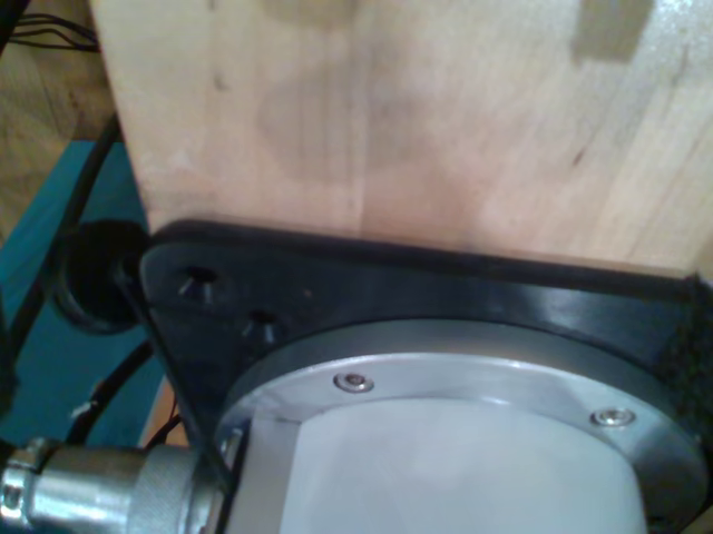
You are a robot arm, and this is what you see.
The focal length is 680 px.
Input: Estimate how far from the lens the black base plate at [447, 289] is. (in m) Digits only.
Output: 0.129
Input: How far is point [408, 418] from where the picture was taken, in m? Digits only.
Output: 0.136
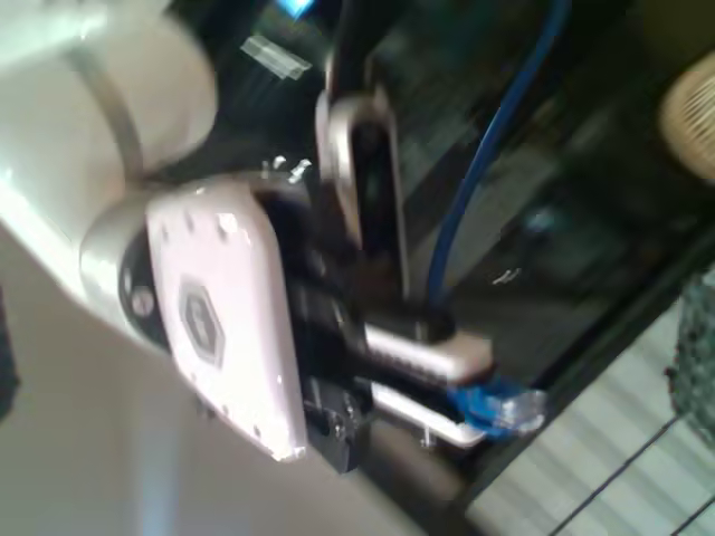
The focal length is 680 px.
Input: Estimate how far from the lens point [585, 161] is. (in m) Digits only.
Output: 2.373
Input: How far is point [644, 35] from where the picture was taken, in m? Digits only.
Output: 2.266
